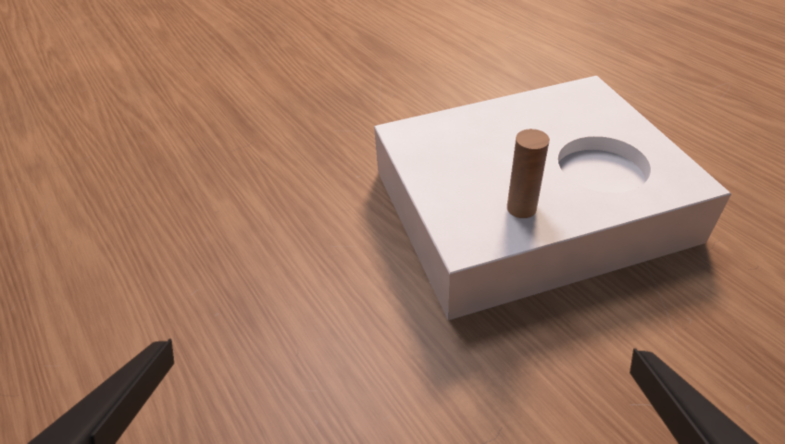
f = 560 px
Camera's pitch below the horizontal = 45°
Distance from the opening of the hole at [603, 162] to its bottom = 0.8 centimetres
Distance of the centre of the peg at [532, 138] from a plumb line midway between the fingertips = 10.7 centimetres
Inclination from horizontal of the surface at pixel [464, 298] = 90°
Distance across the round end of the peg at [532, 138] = 1.2 centimetres
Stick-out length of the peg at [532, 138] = 3.4 centimetres
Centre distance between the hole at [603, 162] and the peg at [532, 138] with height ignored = 4.7 centimetres
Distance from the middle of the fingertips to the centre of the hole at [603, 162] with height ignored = 14.9 centimetres
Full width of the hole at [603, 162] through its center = 3.8 centimetres
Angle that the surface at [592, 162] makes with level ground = 0°
